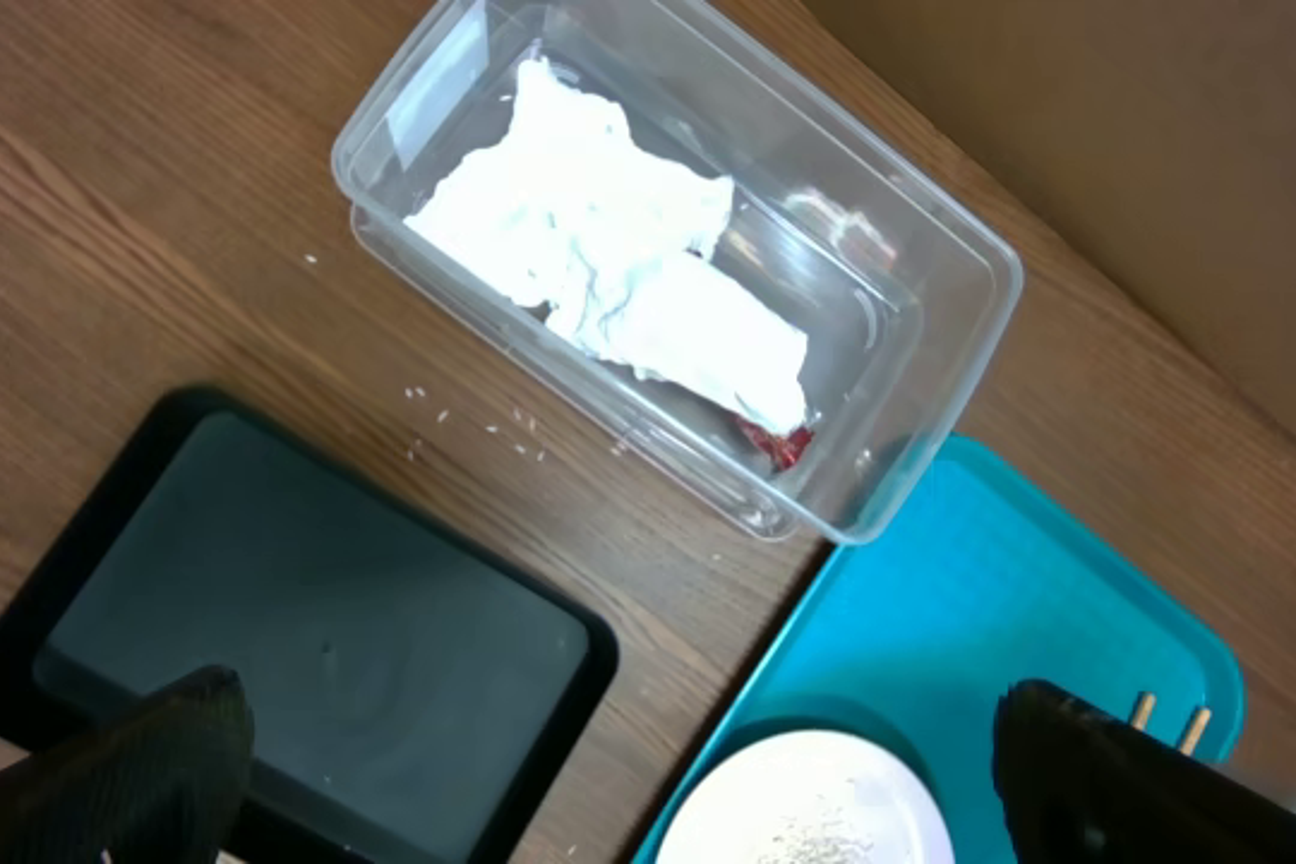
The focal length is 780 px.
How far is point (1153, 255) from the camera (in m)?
0.504
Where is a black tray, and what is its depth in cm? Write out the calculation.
Pixel: (236, 560)
Edges: (61, 535), (531, 814)
Size in the image = √((531 − 61)² + (814 − 535)²) = 547 px
True size ≈ 28.7 cm
Depth = focal length × true size / size in the image = 780 × 28.7 / 547 = 40.9 cm
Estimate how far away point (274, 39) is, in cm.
44.6
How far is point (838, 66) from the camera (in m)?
0.521
